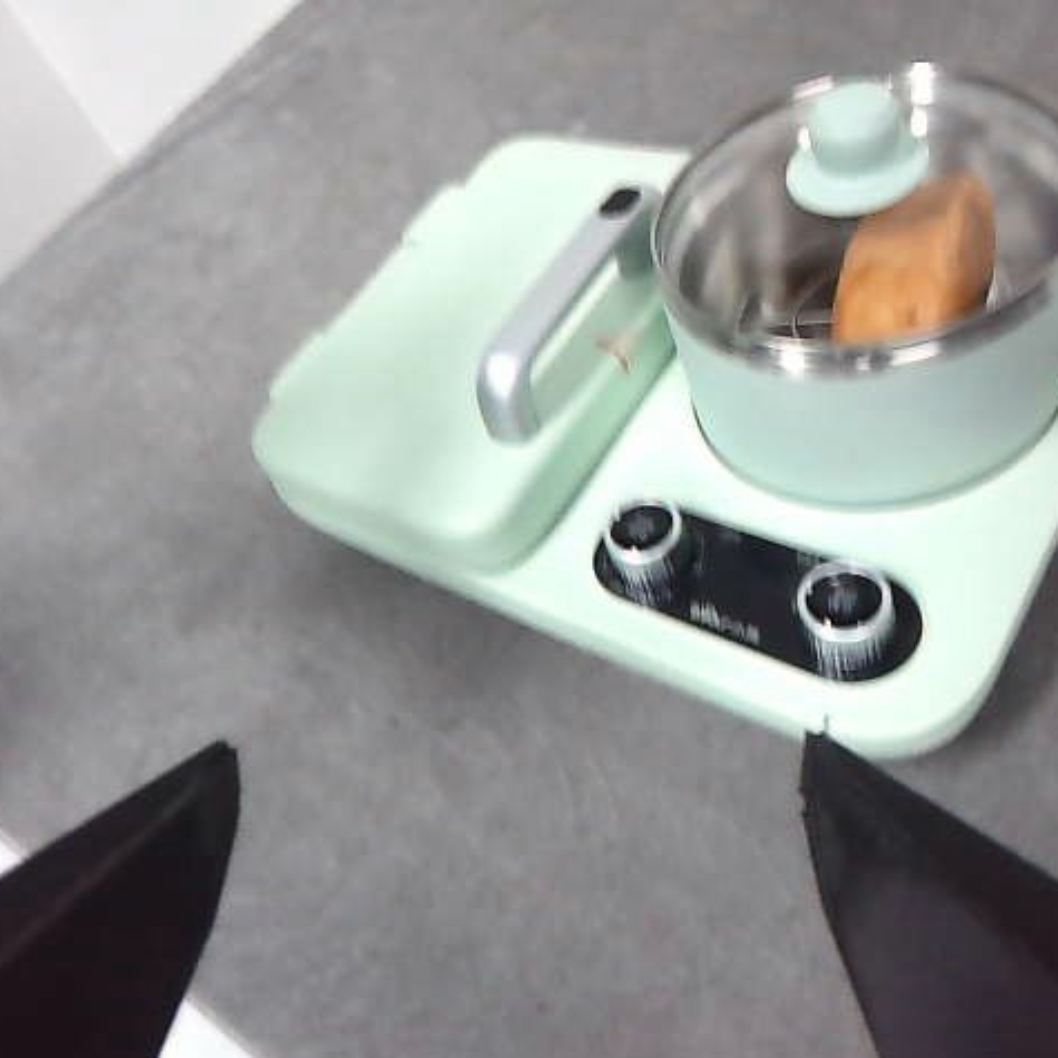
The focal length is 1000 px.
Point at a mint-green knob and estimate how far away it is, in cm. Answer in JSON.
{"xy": [860, 161], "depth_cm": 35.0}
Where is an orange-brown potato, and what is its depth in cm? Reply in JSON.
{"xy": [918, 257], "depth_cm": 36.6}
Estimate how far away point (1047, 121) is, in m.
0.36
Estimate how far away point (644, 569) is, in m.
0.40
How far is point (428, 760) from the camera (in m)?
0.46
